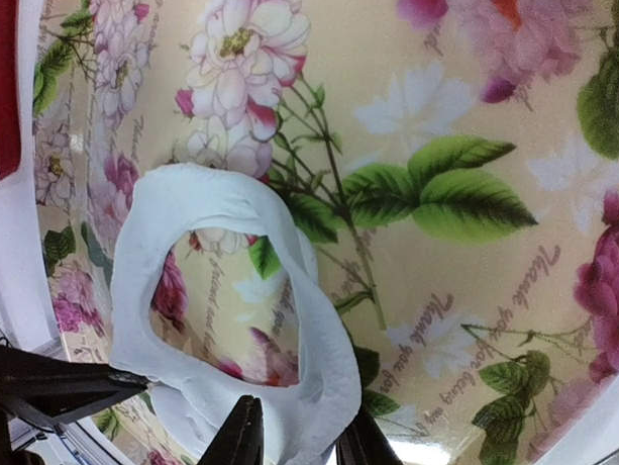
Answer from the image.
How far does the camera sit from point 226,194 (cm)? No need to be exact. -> 9
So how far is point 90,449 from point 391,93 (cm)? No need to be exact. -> 44
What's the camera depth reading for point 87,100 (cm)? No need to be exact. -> 11
